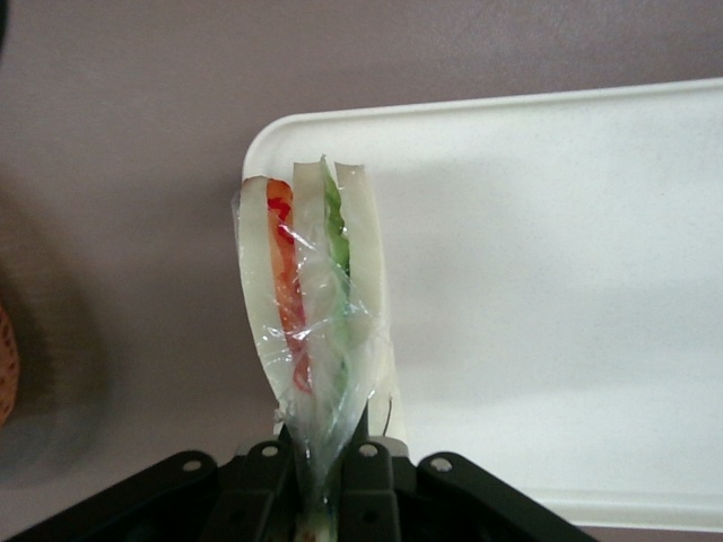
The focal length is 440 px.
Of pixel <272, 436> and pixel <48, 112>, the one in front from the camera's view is pixel <272, 436>.
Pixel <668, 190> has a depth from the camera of 22.0 cm.
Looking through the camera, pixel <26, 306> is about 29.5 cm away.
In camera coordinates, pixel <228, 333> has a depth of 28.5 cm.
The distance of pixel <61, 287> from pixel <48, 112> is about 11.0 cm.
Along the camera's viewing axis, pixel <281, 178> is 23.8 cm out.
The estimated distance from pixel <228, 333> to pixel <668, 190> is 26.3 cm.
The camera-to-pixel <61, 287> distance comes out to 28.7 cm.
